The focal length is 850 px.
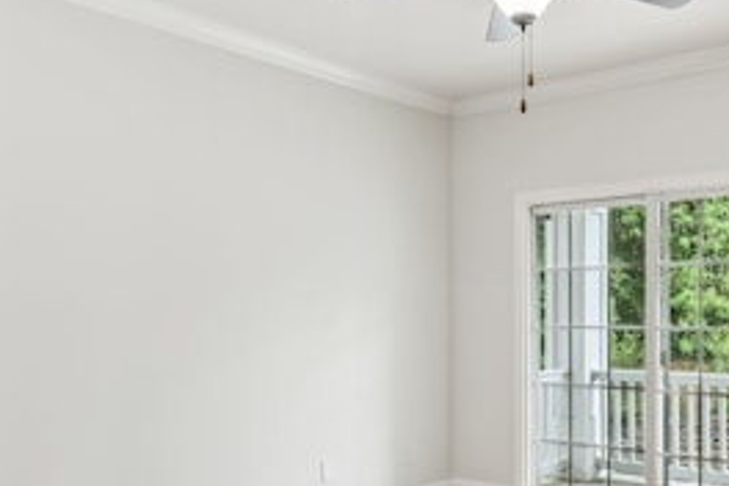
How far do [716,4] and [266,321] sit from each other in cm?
269

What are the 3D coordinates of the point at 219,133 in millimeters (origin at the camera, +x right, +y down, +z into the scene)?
(-691, -523, 4448)

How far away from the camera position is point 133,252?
406 centimetres

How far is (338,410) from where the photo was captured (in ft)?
16.0

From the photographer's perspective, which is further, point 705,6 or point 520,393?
point 520,393

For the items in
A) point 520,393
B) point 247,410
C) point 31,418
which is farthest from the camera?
point 520,393

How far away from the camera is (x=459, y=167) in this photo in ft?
18.8

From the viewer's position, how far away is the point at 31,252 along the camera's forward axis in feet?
12.2

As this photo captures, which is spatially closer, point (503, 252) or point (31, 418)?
point (31, 418)

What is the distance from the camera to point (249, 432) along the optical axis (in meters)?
4.42

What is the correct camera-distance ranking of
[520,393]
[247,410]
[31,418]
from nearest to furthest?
[31,418]
[247,410]
[520,393]

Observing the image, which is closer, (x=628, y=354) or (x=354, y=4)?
(x=354, y=4)

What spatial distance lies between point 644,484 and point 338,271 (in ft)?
7.18

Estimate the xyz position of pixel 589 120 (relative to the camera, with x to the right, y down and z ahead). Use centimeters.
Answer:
(136, -73, 504)

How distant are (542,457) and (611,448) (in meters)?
0.46

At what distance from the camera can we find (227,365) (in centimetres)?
435

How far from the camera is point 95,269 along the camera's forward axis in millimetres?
3922

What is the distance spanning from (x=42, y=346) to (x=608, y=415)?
10.6 feet

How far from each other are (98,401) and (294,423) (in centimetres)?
113

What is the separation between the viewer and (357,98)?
204 inches

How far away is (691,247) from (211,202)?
2.60 m

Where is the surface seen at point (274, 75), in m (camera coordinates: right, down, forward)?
(-0.44, -0.86, 4.72)

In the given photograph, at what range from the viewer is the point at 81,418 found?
3810 millimetres
